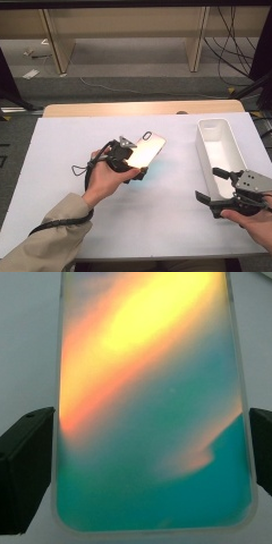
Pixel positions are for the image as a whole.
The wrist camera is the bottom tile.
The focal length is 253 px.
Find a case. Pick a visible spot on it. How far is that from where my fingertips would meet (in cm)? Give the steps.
Where the fingertips would meet: pixel (151, 421), depth ≈ 11.4 cm
Case: pixel (151, 399), depth ≈ 8.4 cm
Forward = object depth - fingertip depth = 8.4 - 11.4 = -3.0 cm
Right of the fingertips ≈ -0.2 cm
Down from the fingertips ≈ -0.9 cm
Straight-line distance = √(forward² + right² + down²) = √((-3.0)² + (-0.2)² + (-0.9)²) = 3.1 cm
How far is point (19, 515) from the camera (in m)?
0.068
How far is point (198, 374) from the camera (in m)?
0.086
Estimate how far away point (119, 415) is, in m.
0.084
